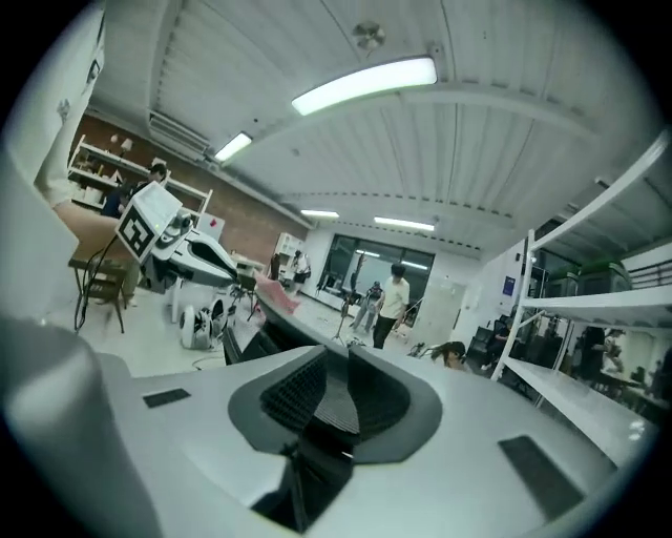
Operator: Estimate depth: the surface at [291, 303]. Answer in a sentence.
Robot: The scene depth at the surface at [291, 303] is 2.29 m.
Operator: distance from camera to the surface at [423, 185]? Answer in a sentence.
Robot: From the lens, the surface at [423, 185] is about 2.10 m away.
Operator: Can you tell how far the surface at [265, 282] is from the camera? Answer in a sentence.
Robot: The depth of the surface at [265, 282] is 2.07 m.
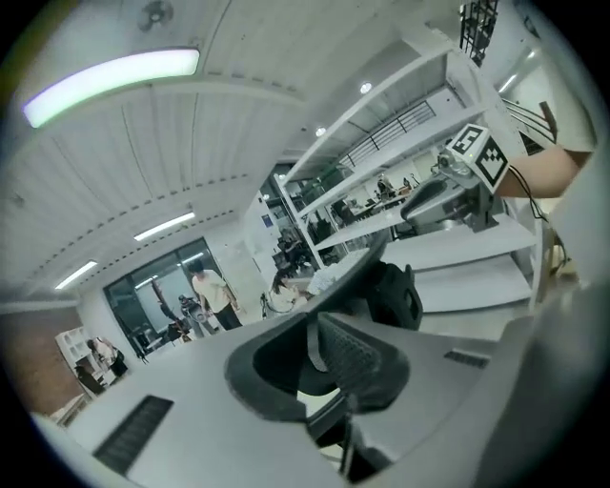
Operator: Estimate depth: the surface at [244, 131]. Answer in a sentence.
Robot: The scene depth at the surface at [244, 131] is 1.61 m.
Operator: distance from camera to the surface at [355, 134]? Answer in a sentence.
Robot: From the lens, the surface at [355, 134] is about 1.17 m away.
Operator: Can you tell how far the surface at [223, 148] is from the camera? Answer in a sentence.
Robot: The depth of the surface at [223, 148] is 1.71 m.
